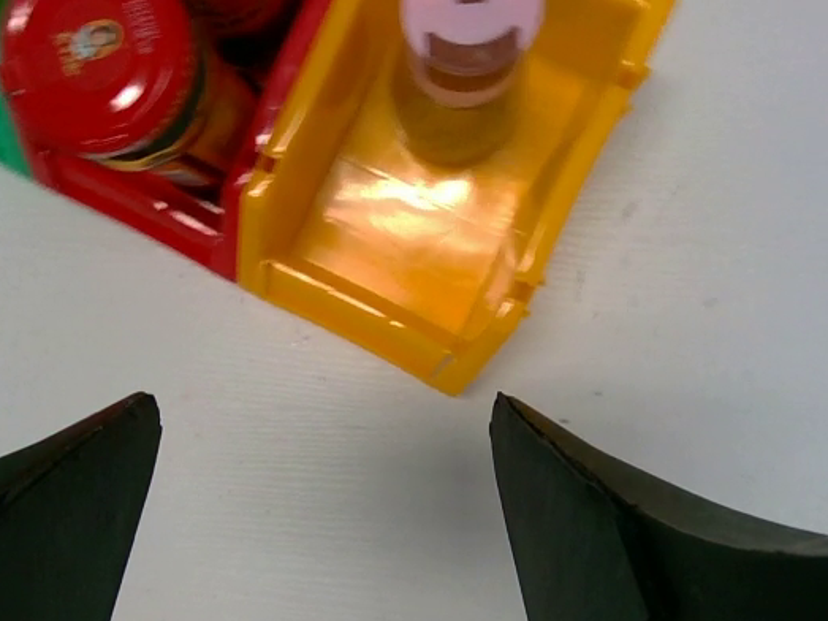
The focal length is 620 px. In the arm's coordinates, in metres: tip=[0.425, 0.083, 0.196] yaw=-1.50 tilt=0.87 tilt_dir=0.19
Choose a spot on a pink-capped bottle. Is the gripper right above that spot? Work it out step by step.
Pink-capped bottle: at (470, 13)
Going straight down, the gripper lands at: (383, 365)
Error right in the image ~ 0.037 m
Error up in the image ~ 0.124 m
Image right, in the arm's axes = (cos(yaw), sin(yaw)) = (cos(-1.50), sin(-1.50)) = (0.071, -0.997)
Image up, in the arm's axes = (-sin(yaw), cos(yaw)) = (0.997, 0.071)
Move = error right * image right + error up * image up = 0.037 * (0.071, -0.997) + 0.124 * (0.997, 0.071) = (0.126, -0.028) m
Target = tip + move = (0.425, 0.083) + (0.126, -0.028) = (0.551, 0.055) m
Distance to move = sqrt(0.126**2 + (-0.028)**2) = 0.129 m
Lined up (within 0.02 m)? 0.129 >= 0.02, so no
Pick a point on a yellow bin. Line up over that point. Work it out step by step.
Yellow bin: at (380, 322)
Going straight down, the gripper lands at: (383, 365)
Error right in the image ~ 0.000 m
Error up in the image ~ 0.021 m
Image right, in the arm's axes = (cos(yaw), sin(yaw)) = (cos(-1.50), sin(-1.50)) = (0.071, -0.997)
Image up, in the arm's axes = (-sin(yaw), cos(yaw)) = (0.997, 0.071)
Move = error right * image right + error up * image up = 0.000 * (0.071, -0.997) + 0.021 * (0.997, 0.071) = (0.021, 0.001) m
Target = tip + move = (0.425, 0.083) + (0.021, 0.001) = (0.446, 0.084) m
Distance to move = sqrt(0.021**2 + 0.001**2) = 0.021 m
Lined up before moving (within 0.02 m)? 0.021 >= 0.02, so no
